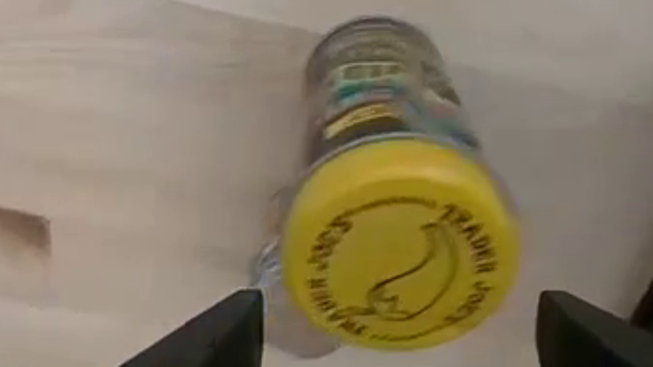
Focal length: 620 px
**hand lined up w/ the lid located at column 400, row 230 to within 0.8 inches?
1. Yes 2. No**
1. Yes

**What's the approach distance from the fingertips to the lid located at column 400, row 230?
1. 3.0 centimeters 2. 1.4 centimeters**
2. 1.4 centimeters

